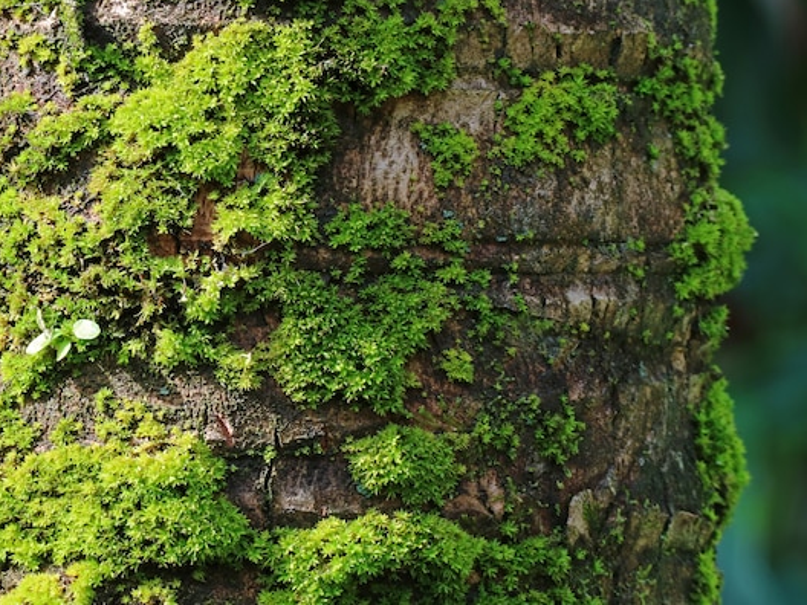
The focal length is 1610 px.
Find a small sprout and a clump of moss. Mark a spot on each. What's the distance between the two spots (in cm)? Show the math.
Small sprout: pixel (61, 336), depth ≈ 29.6 cm
Clump of moss: pixel (355, 335), depth ≈ 29.9 cm
Difference across the image ≈ 5.4 cm
Depth difference = 29.9 − 29.6 = 0.3 cm
Total distance = √(difference across the image² + depth difference²) = √(5.4² + 0.3²) = 5.4 cm
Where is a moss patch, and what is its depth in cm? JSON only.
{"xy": [405, 465], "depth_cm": 29.6}
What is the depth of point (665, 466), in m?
0.322
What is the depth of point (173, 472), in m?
0.292
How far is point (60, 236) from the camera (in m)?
0.297
